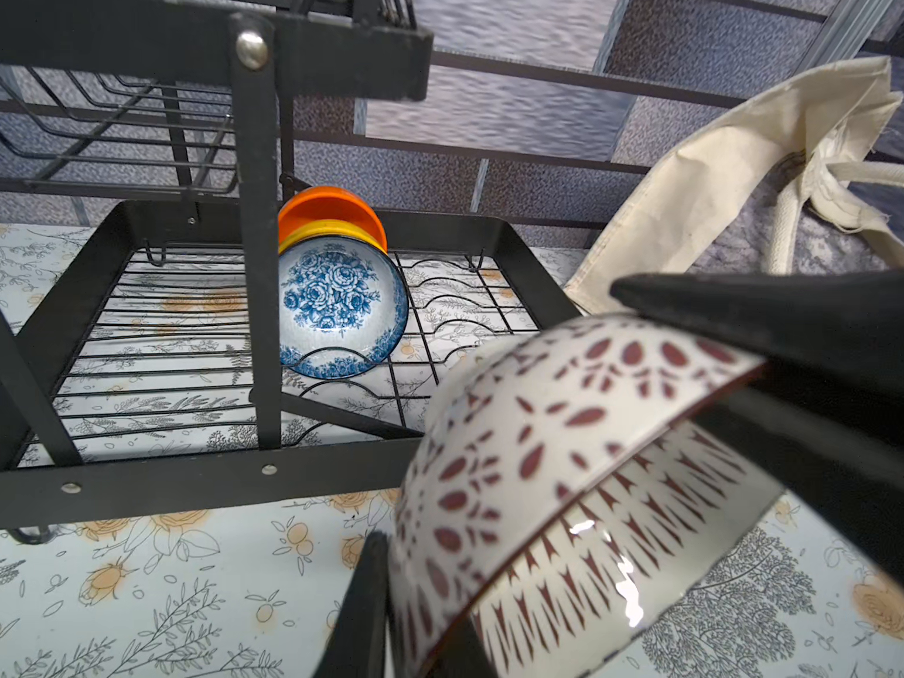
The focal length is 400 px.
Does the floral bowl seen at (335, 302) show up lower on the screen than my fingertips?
No.

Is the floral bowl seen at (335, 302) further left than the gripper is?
Yes.

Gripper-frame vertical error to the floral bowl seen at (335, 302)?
Down by 4.4 cm.

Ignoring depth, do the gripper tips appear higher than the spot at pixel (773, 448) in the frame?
No.

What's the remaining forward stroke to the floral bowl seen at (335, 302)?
23.4 cm.

